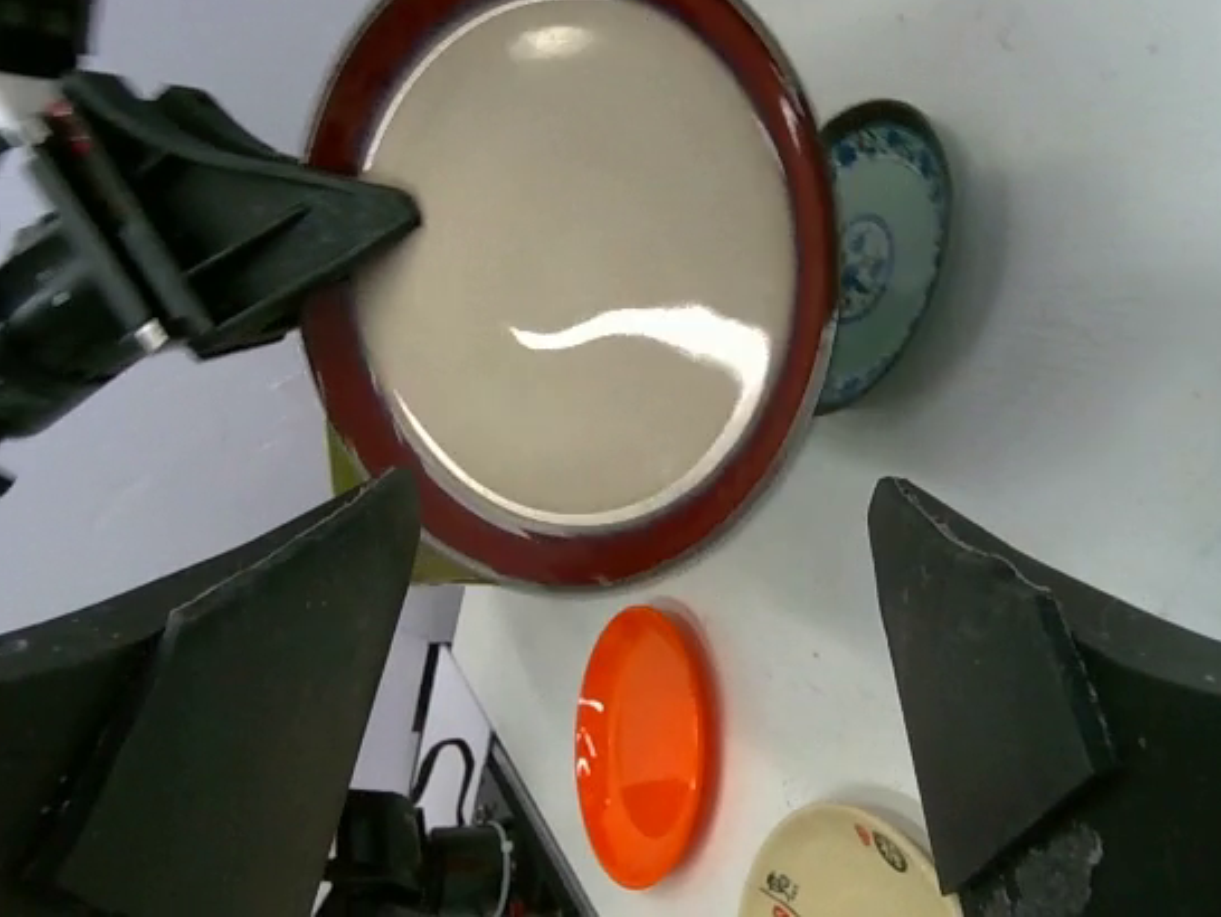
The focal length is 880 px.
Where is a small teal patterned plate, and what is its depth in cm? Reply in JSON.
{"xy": [886, 155], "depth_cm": 41.3}
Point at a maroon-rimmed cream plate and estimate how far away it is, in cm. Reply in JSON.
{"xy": [573, 43], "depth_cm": 26.3}
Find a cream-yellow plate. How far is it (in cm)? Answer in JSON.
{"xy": [830, 862], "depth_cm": 35.8}
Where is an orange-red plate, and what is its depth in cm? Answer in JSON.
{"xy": [647, 698], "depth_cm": 51.5}
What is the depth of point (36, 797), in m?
0.062
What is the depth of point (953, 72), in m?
0.388
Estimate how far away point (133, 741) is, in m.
0.072
